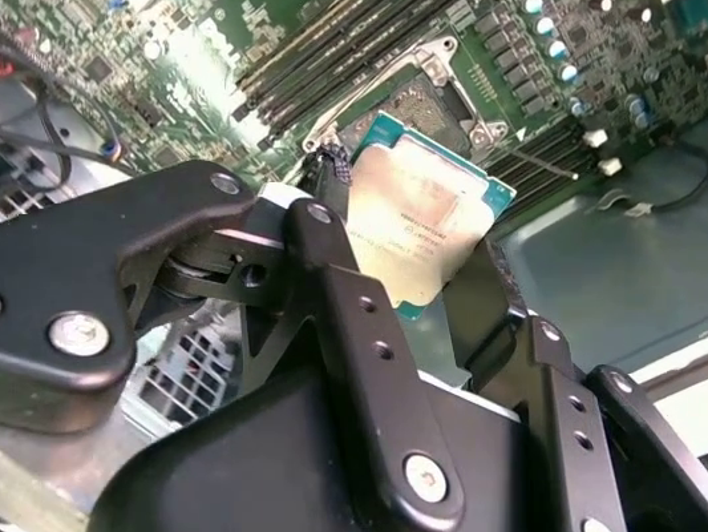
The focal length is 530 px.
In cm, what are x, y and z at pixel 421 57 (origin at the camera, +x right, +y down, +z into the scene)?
(3.6, -11.1, 27.8)

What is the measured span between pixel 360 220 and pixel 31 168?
11.19 inches

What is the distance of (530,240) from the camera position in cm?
32.3

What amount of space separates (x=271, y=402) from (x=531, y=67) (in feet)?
0.869

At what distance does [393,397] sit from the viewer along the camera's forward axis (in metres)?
0.074

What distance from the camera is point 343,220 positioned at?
0.128 meters

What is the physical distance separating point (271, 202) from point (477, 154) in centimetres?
21.0

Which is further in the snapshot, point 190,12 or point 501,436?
point 190,12

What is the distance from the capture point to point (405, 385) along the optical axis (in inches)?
3.07

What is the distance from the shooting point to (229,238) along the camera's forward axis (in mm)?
104

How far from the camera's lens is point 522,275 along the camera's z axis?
0.301m

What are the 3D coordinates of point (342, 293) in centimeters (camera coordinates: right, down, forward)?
(-0.2, 0.5, 9.0)

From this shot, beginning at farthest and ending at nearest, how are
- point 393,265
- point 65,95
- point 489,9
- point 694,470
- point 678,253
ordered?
point 65,95 → point 489,9 → point 678,253 → point 393,265 → point 694,470

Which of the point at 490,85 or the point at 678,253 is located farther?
the point at 490,85

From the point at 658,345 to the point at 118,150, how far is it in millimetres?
285

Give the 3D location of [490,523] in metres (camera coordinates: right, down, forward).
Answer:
(0.019, 0.036, 0.072)

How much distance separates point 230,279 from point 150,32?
227 mm

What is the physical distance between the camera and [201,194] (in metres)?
0.102

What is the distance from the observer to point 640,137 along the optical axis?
11.74 inches

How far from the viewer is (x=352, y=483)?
0.218 feet

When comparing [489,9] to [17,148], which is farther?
[17,148]

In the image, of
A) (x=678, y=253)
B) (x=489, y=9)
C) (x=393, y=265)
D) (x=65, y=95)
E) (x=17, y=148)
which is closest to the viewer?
(x=393, y=265)

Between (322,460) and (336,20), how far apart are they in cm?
25.3
